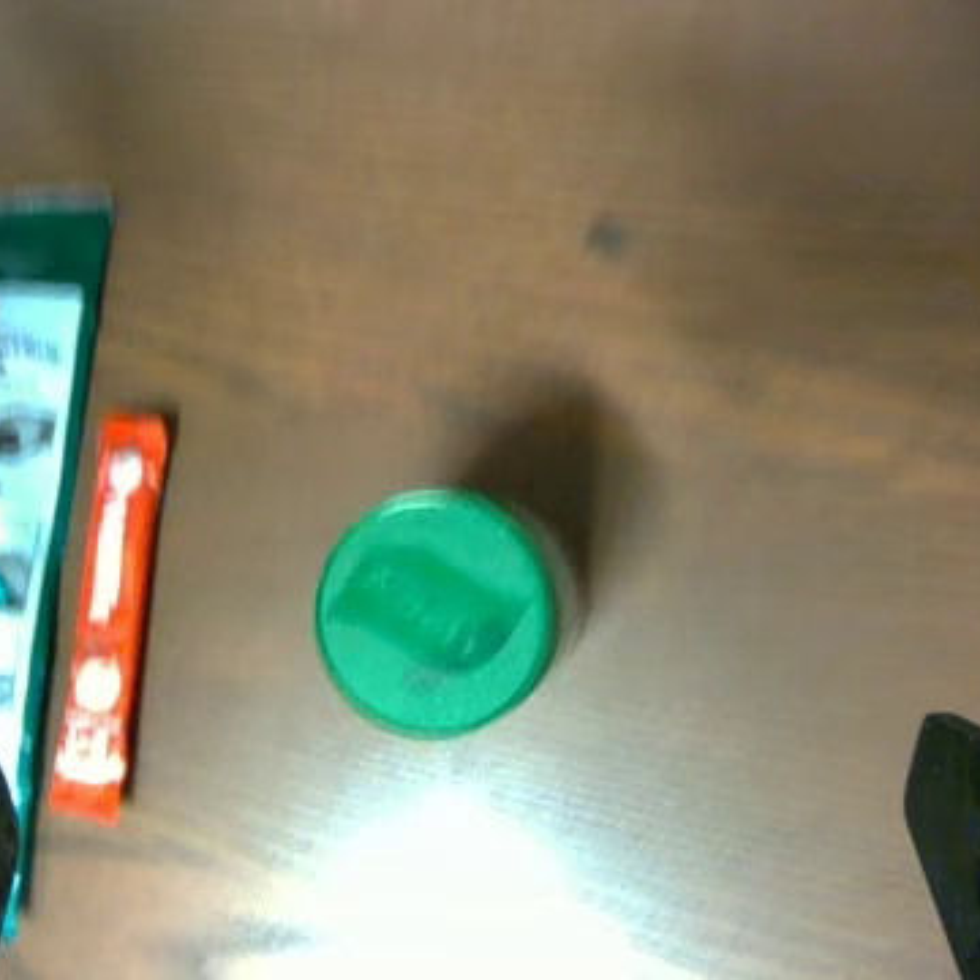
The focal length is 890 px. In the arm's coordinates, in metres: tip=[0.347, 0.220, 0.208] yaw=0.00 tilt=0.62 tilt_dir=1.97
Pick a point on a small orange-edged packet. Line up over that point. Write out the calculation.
Small orange-edged packet: pixel (93, 760)
Going straight down, the gripper lands at: (608, 672)
Offset right in the picture ≈ -0.195 m
Offset up in the picture ≈ -0.039 m
Picture right, in the arm's axes = (cos(yaw), sin(yaw)) = (cos(0.00), sin(0.00)) = (1.000, 0.000)
Picture up, in the arm's axes = (-sin(yaw), cos(yaw)) = (0.000, 1.000)
Move = offset right × picture right + offset up × picture up = -0.195 × (1.000, 0.000) + (-0.039) × (0.000, 1.000) = (-0.195, -0.039) m
Target = tip + move = (0.347, 0.220) + (-0.195, -0.039) = (0.152, 0.181) m
Distance to move = √((-0.195)² + (-0.039)²) = 0.199 m
Lined up to begin with (within 0.02 m)? 0.199 ≥ 0.02, so no
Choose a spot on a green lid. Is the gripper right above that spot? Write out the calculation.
Green lid: pixel (436, 594)
Going straight down, the gripper lands at: (608, 672)
Offset right in the picture ≈ -0.038 m
Offset up in the picture ≈ 0.025 m
Picture right, in the arm's axes = (cos(yaw), sin(yaw)) = (cos(0.00), sin(0.00)) = (1.000, 0.000)
Picture up, in the arm's axes = (-sin(yaw), cos(yaw)) = (0.000, 1.000)
Move = offset right × picture right + offset up × picture up = -0.038 × (1.000, 0.000) + 0.025 × (0.000, 1.000) = (-0.038, 0.025) m
Target = tip + move = (0.347, 0.220) + (-0.038, 0.025) = (0.309, 0.245) m
Distance to move = √((-0.038)² + 0.025²) = 0.045 m
Lined up (within 0.02 m)? 0.045 ≥ 0.02, so no
